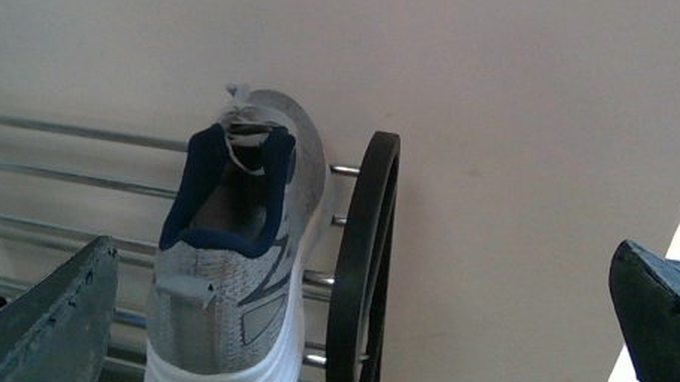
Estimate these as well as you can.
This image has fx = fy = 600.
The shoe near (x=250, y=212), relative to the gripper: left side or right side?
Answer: Left for the shoe near (x=250, y=212).
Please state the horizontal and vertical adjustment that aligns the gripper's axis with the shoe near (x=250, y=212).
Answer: The gripper should go 4.7 centimetres left and 15.4 centimetres down.
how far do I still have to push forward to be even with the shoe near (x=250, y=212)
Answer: 20.5 centimetres forward.
